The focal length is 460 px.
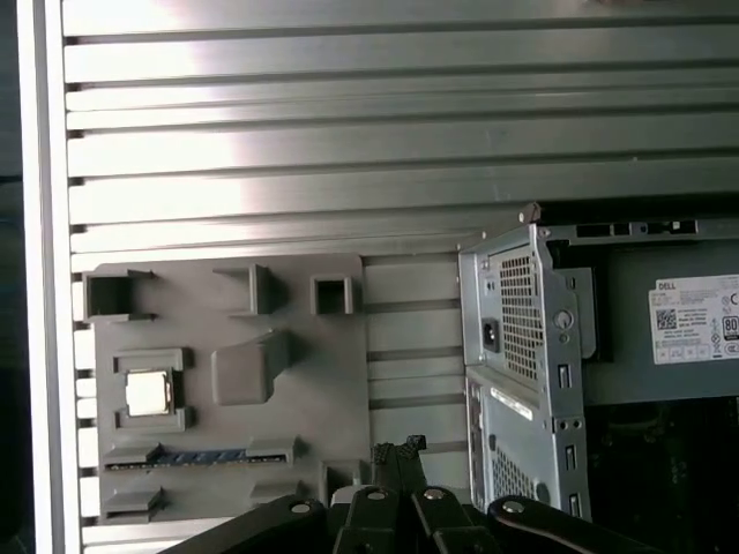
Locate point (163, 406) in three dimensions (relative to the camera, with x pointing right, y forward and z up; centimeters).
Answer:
(-15.9, 35.5, -9.6)

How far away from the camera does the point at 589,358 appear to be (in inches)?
8.53

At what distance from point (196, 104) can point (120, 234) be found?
0.127 m

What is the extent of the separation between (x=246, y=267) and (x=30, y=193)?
20.6 cm

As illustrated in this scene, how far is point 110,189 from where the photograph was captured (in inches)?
14.93

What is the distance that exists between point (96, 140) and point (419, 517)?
40.4 cm

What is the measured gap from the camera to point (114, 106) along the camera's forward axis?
38.3 cm

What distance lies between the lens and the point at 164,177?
1.253 ft

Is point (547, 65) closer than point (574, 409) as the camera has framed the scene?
No

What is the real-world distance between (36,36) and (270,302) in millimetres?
301

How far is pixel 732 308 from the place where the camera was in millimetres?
231

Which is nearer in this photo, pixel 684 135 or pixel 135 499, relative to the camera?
pixel 135 499

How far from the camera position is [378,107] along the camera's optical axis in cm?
38.9

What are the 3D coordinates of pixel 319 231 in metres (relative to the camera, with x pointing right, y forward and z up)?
(-0.041, 0.385, 0.044)

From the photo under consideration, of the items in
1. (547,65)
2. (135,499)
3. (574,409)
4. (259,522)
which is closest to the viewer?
(259,522)

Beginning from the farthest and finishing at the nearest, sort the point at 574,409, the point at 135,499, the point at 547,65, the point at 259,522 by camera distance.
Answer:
the point at 547,65, the point at 135,499, the point at 574,409, the point at 259,522

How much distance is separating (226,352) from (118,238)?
21.2cm

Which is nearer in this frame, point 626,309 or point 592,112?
point 626,309

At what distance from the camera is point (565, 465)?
211mm

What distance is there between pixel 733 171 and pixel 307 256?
378mm

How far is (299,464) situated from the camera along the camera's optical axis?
0.370m

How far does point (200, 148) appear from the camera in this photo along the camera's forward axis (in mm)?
383

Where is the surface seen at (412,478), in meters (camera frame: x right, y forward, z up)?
(0.013, 0.137, -0.059)
